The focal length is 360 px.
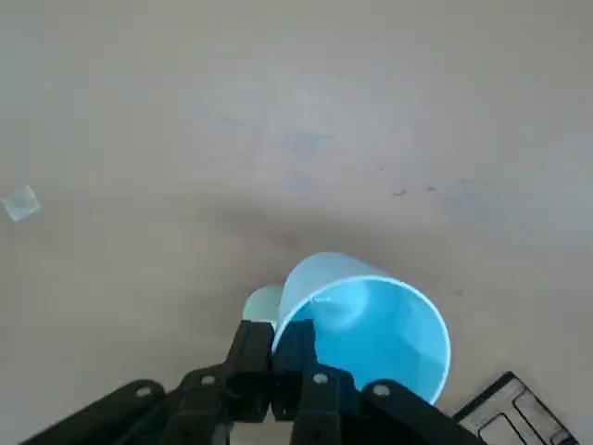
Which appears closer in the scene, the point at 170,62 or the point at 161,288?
the point at 170,62

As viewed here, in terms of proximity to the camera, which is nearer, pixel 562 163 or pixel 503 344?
pixel 562 163

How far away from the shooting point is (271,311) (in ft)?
1.284

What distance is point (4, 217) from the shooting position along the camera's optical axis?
0.433m

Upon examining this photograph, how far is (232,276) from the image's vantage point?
0.443 m

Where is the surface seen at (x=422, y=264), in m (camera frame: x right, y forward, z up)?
(0.150, 0.438, -0.047)

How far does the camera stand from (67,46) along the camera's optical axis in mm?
401

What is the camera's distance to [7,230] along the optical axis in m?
0.436

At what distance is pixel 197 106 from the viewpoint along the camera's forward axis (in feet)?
1.346

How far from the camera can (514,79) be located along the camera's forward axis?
40.3cm

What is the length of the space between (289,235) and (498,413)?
0.359 m

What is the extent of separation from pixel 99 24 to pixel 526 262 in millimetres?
572

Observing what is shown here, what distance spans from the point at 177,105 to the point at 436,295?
38.6 cm

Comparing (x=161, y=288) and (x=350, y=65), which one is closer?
(x=350, y=65)

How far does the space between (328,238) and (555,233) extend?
0.904ft

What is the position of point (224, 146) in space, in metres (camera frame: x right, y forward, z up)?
(-0.087, 0.418, 0.093)

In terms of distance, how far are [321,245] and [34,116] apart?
1.206ft

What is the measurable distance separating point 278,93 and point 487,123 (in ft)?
0.800

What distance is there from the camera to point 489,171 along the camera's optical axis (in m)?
0.419

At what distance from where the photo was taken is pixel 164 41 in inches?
15.73

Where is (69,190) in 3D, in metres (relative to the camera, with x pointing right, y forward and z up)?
(-0.276, 0.427, 0.043)
